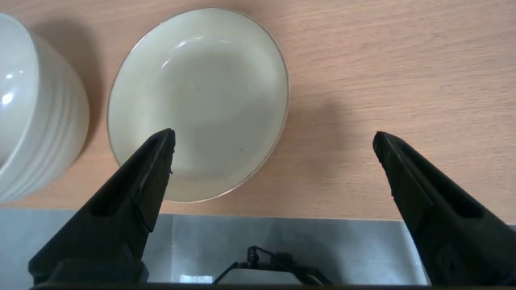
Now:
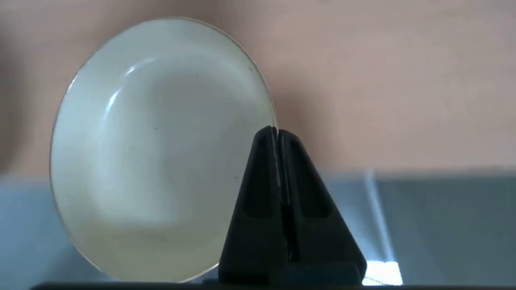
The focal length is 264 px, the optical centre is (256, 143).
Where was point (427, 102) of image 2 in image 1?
[473, 148]
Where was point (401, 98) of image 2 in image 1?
[443, 143]
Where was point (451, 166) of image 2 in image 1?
[504, 218]
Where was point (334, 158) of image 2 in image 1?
[373, 203]
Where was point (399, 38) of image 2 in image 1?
[439, 82]
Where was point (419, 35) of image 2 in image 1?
[461, 79]
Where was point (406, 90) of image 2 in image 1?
[449, 135]
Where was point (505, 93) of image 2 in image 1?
out of view
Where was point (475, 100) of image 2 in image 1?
out of view
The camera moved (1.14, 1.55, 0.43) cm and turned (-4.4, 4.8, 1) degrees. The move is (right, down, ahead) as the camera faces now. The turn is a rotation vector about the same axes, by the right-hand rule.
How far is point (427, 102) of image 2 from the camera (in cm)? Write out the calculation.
In image 1: (473, 148)
Lens distortion: small
With the camera's turn undone = (473, 148) rotated by (4.4, -4.8, -1) degrees = (439, 125)
Shift in y = 125 - 102 = 23 px
Pixels from centre = 125 - 143 = -18 px
Depth = (focal length * move down - pixels from centre * move ahead) / shift = (264 * 1.55 - (-18) * 0.43) / 23 = (409.2 - (-7.74)) / 23 = 416.94 / 23 = 18.1 cm
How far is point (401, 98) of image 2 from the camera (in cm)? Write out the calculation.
In image 1: (443, 143)
Lens distortion: small
With the camera's turn undone = (443, 143) rotated by (4.4, -4.8, -1) degrees = (412, 120)
Shift in y = 120 - 98 = 22 px
Pixels from centre = 120 - 143 = -23 px
Depth = (focal length * move down - pixels from centre * move ahead) / shift = (264 * 1.55 - (-23) * 0.43) / 22 = (409.2 - (-9.89)) / 22 = 419.09 / 22 = 19.0 cm
